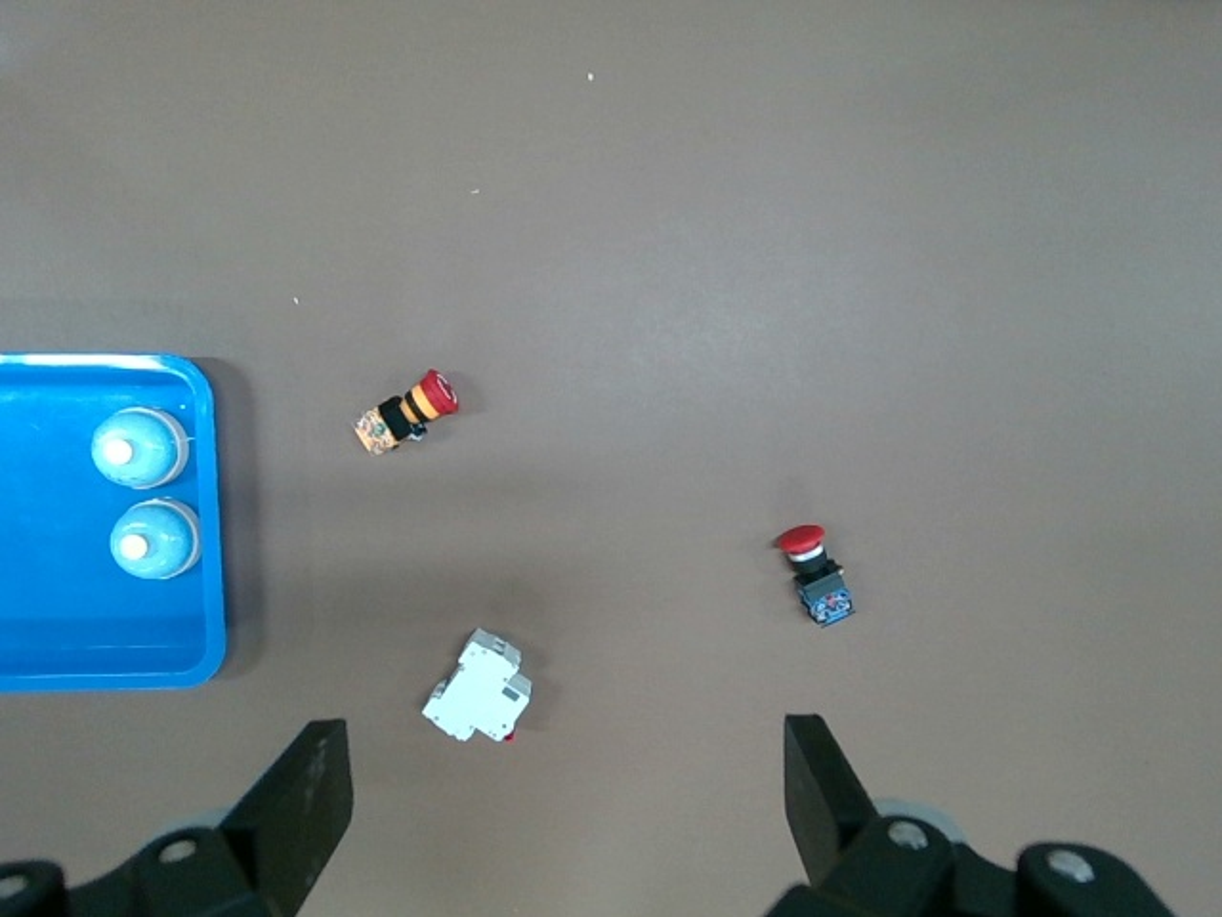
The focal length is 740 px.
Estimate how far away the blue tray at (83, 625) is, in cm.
58.4
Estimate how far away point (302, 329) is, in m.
0.590
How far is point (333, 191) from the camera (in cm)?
57.9
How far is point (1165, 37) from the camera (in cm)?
59.1
